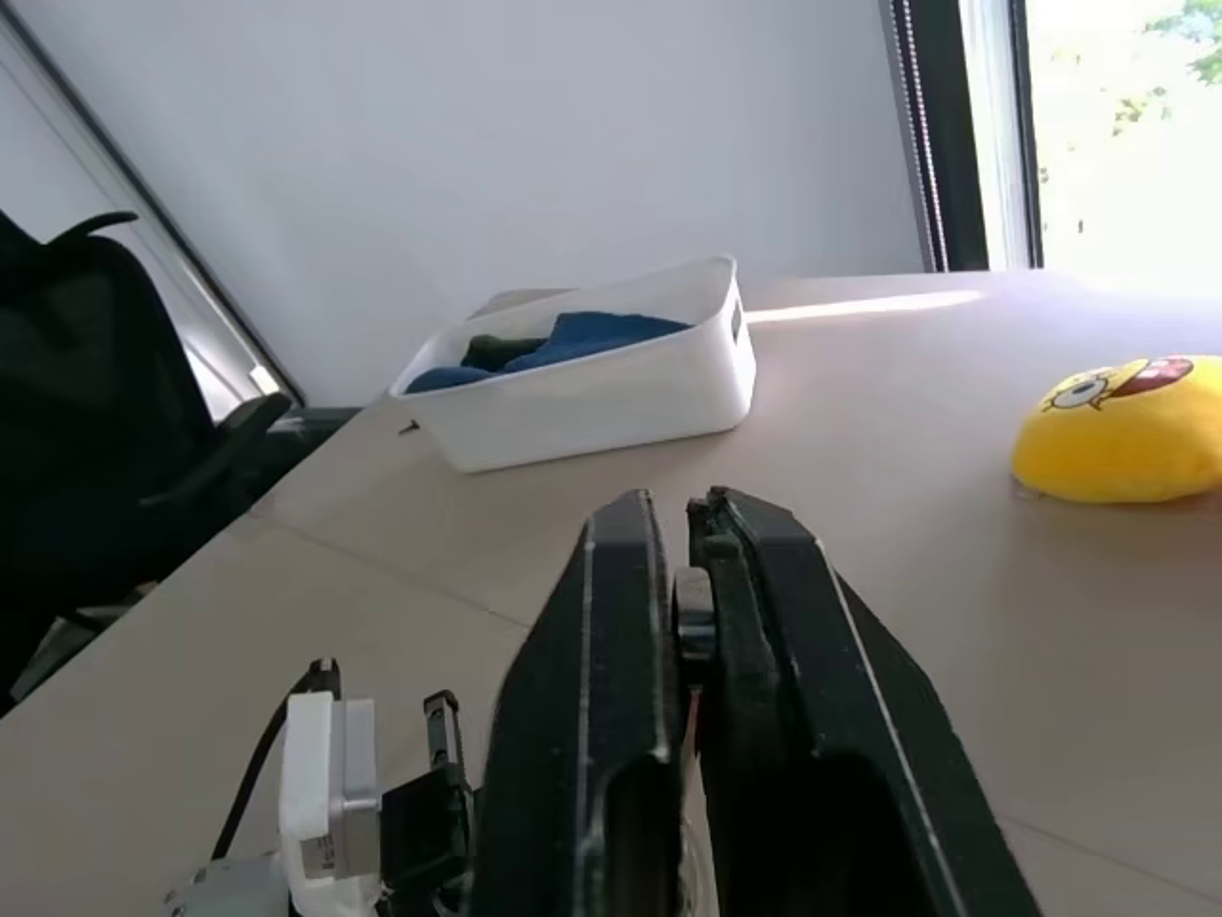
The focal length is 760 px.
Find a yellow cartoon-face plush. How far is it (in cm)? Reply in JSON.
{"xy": [1125, 430], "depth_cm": 31.6}
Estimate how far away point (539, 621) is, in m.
0.070
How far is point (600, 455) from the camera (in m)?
0.532
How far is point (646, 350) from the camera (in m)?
0.448
